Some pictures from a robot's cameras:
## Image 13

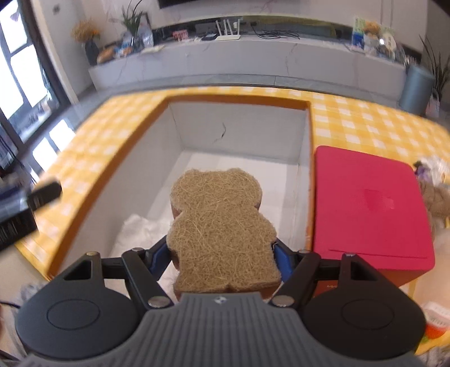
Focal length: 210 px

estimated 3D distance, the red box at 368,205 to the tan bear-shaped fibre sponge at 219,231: 12 centimetres
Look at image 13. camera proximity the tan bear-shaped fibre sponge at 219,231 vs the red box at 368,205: the tan bear-shaped fibre sponge
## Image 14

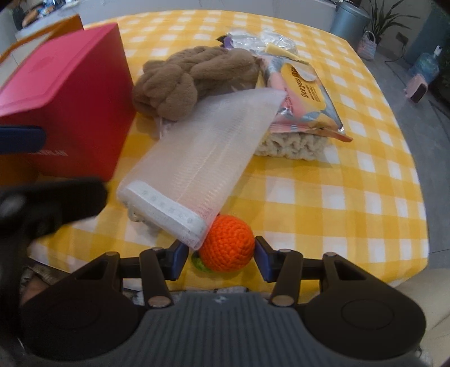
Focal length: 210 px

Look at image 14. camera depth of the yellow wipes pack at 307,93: 18 centimetres
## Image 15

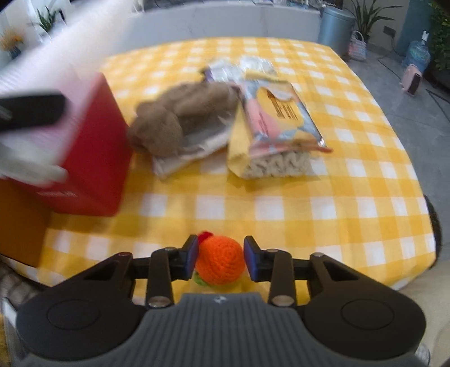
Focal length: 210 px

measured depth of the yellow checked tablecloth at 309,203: 22 centimetres
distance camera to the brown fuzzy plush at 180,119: 22 centimetres
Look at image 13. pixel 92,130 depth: 51 centimetres
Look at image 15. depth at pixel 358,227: 20 centimetres
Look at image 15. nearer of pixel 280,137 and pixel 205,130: pixel 280,137
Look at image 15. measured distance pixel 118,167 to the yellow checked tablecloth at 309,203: 23 centimetres
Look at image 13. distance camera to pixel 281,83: 138 centimetres
